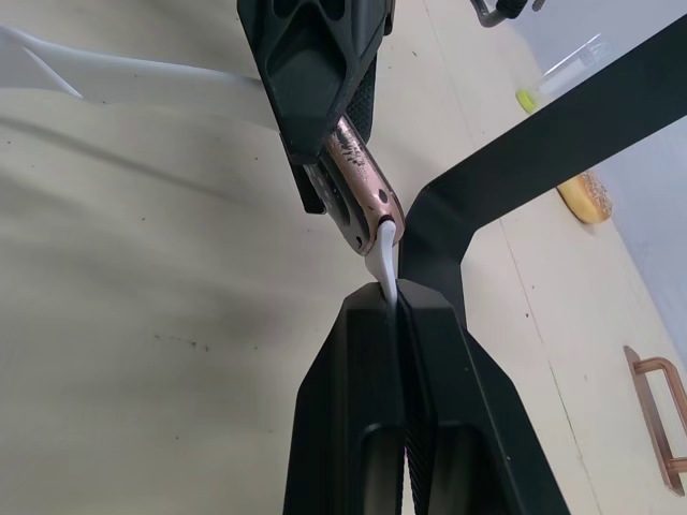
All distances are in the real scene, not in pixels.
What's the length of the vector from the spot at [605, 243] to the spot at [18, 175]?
62.2 centimetres

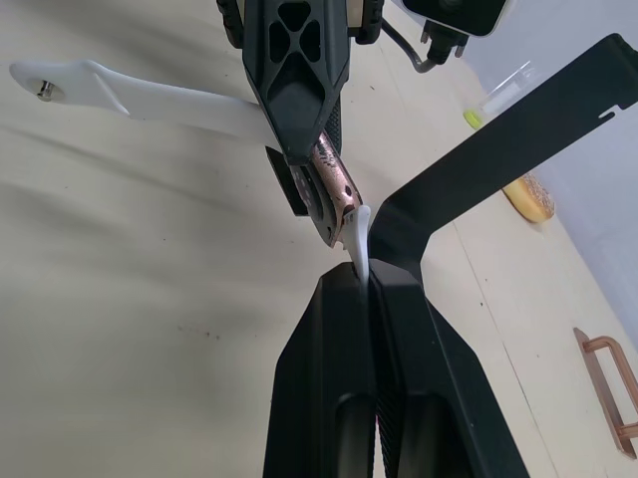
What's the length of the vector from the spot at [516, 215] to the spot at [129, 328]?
52.1 centimetres

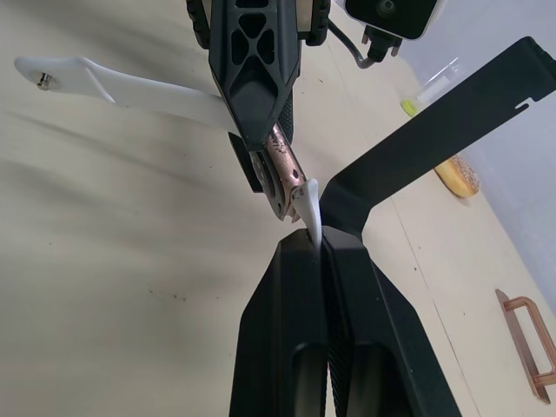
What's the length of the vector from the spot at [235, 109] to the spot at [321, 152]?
26.2 centimetres

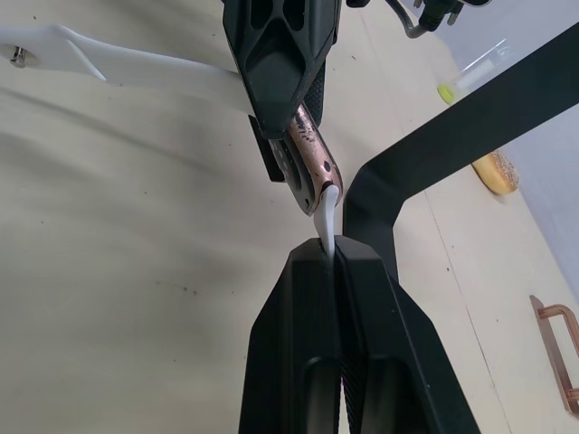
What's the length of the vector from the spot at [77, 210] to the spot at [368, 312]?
13.4 centimetres

